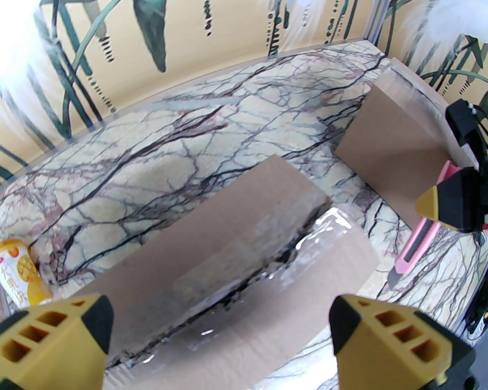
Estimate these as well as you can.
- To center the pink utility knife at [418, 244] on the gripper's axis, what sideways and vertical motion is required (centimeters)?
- It's 22.7 cm right and 6.9 cm down in the gripper's frame.
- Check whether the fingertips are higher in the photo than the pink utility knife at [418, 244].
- No.
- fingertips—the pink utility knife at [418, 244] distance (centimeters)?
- About 25.2 cm.
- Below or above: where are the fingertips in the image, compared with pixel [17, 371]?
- The fingertips appear above pixel [17, 371] in the image.
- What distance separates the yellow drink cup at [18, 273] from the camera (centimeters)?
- Maybe 25.6 cm.
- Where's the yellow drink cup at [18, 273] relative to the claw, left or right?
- Left, I think.
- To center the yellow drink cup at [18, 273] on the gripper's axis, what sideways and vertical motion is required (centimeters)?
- In the end effector's frame, pointing the fingers straight at the yellow drink cup at [18, 273] calls for a shift of 28.3 cm left and 14.6 cm down.
